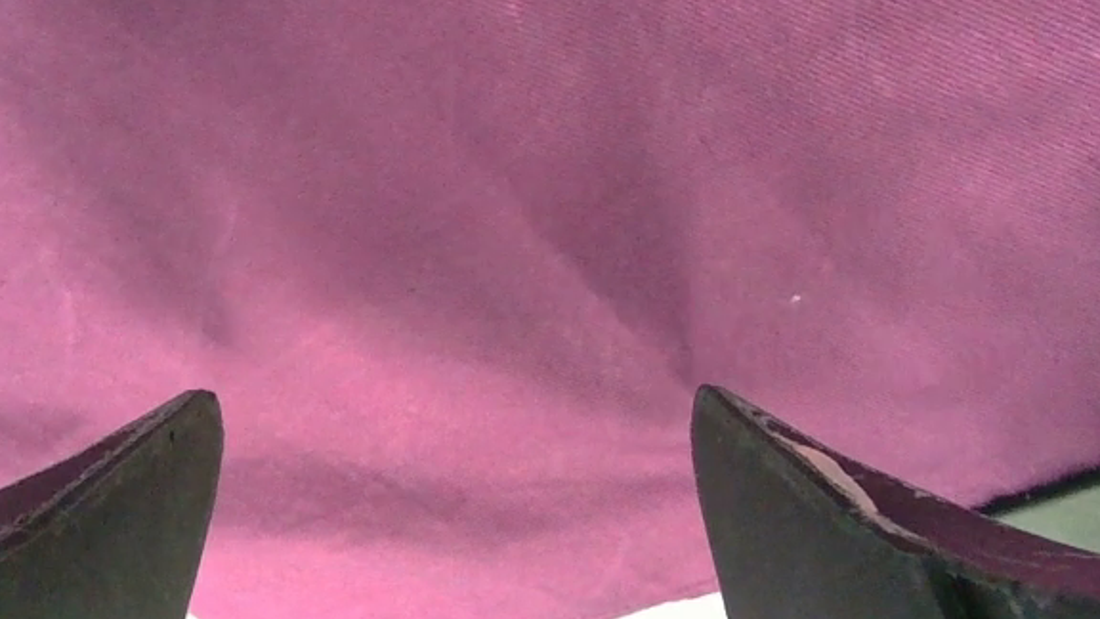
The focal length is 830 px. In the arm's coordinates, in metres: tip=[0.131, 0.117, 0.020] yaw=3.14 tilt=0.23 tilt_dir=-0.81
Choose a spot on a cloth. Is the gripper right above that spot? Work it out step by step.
Cloth: pixel (447, 140)
Where the gripper would land: (463, 356)
Error right in the image ≈ -0.002 m
Error up in the image ≈ 0.047 m
Image right, in the arm's axes = (cos(yaw), sin(yaw)) = (cos(3.14), sin(3.14)) = (-1.000, 0.002)
Image up, in the arm's axes = (-sin(yaw), cos(yaw)) = (-0.002, -1.000)
Move = error right × image right + error up × image up = -0.002 × (-1.000, 0.002) + 0.047 × (-0.002, -1.000) = (0.002, -0.047) m
Goal = tip + move = (0.131, 0.117) + (0.002, -0.047) = (0.133, 0.070) m
Length of the move = √(0.002² + (-0.047)²) = 0.047 m
Lined up (within 0.02 m)? 0.047 ≥ 0.02, so no
